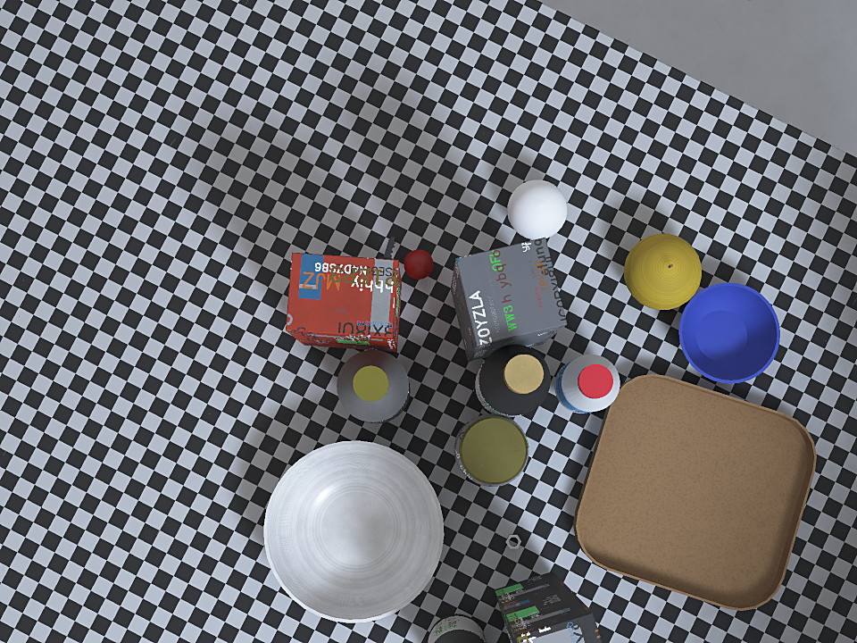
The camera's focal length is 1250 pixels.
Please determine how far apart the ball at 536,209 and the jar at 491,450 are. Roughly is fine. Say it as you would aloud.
twenty-three centimetres
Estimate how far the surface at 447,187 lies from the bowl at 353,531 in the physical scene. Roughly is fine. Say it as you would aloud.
thirty-four centimetres
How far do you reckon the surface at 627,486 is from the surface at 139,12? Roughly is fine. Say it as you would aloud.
sixty-six centimetres
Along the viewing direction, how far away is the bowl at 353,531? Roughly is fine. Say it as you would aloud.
one hundred seventeen centimetres
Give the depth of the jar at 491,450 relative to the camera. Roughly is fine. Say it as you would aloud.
one hundred eight centimetres
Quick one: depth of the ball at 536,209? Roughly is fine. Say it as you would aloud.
one hundred fifteen centimetres
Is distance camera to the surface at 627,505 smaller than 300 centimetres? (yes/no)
yes
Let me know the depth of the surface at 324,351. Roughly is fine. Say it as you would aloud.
one hundred twenty centimetres
